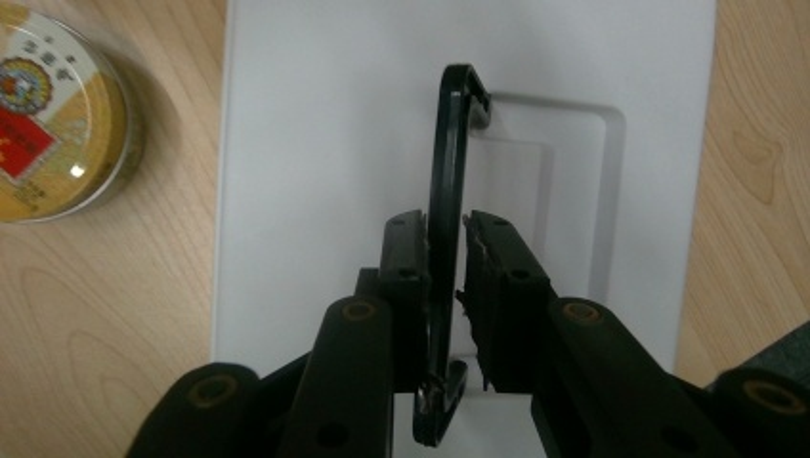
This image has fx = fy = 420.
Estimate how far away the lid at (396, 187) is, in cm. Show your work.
Real size ≈ 17.2 cm
Edges: (220, 187), (694, 187)
Size in pixels = 694 - 220 = 474 px
Distance = focal length * real size / size in pixels = 420 * 17.2 / 474 = 15.2 cm
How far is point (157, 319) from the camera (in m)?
0.165
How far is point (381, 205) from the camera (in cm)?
14.4
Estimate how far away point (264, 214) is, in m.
0.141
